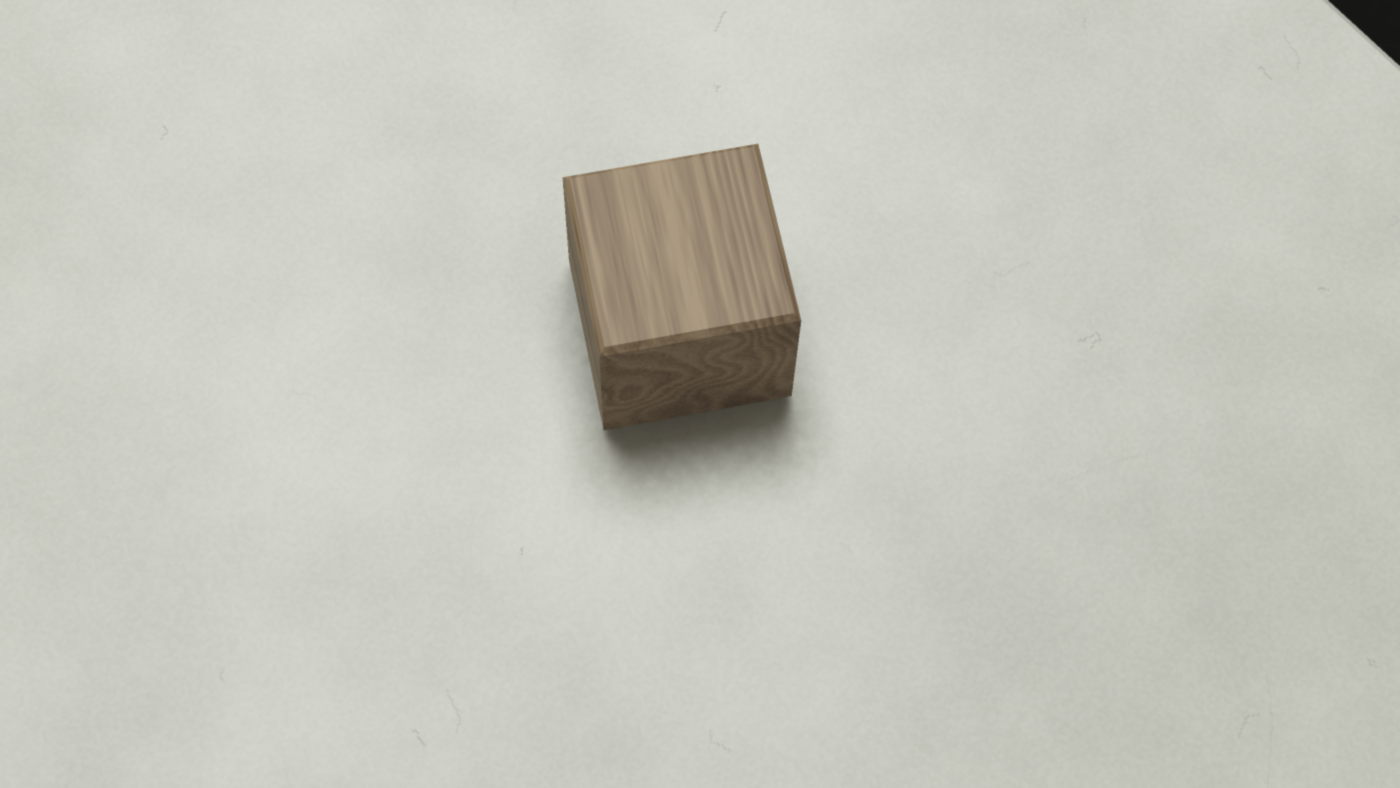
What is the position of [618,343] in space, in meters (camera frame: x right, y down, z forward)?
(-0.012, -0.007, 0.343)

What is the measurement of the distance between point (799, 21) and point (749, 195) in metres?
0.057

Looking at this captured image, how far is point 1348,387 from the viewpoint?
37.5cm

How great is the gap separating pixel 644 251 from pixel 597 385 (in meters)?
0.025

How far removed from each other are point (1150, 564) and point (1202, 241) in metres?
0.056

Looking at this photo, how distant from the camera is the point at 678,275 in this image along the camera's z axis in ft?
1.140

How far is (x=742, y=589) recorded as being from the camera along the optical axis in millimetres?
360

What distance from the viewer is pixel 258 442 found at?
368 mm

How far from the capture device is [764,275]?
0.348 m

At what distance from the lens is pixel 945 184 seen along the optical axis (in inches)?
15.26

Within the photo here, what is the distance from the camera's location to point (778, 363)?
35.9 cm

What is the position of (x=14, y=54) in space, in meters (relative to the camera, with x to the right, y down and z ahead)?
(-0.112, -0.056, 0.394)

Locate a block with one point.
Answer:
(681, 286)

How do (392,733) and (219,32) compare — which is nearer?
(392,733)

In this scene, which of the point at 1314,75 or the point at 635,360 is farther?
the point at 1314,75

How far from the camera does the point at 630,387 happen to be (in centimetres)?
35.6

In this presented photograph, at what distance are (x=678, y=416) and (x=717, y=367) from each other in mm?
17

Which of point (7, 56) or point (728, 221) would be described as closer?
point (728, 221)
